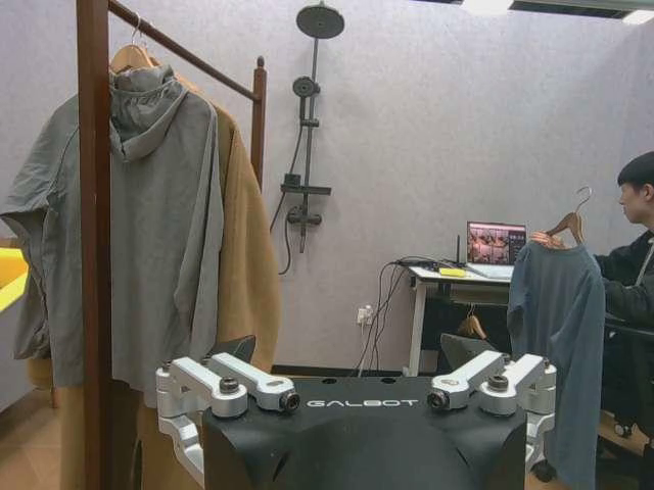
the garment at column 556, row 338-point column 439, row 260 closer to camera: the garment at column 556, row 338
